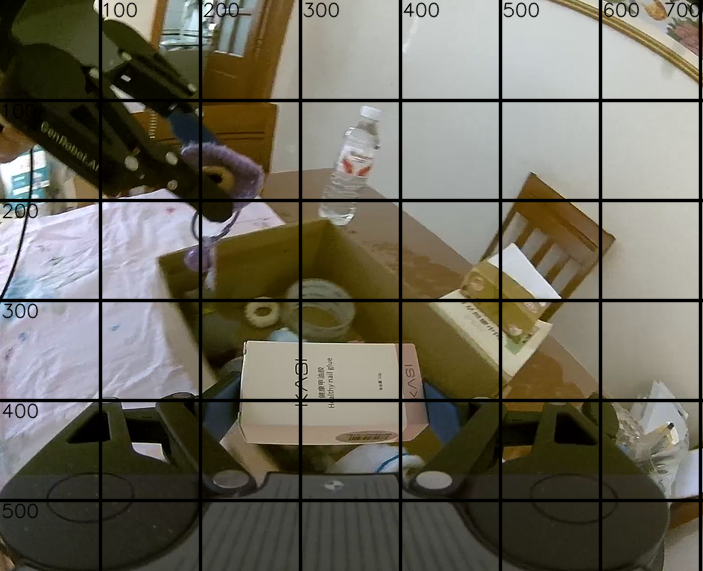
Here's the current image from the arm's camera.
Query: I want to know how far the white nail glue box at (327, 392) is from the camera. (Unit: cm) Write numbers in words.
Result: twelve centimetres
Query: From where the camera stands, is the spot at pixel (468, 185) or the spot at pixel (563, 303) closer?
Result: the spot at pixel (563, 303)
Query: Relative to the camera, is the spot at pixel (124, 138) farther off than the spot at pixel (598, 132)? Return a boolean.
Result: false
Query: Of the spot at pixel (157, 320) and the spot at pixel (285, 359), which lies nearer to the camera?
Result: the spot at pixel (285, 359)
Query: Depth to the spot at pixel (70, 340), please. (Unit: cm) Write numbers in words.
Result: twenty-nine centimetres
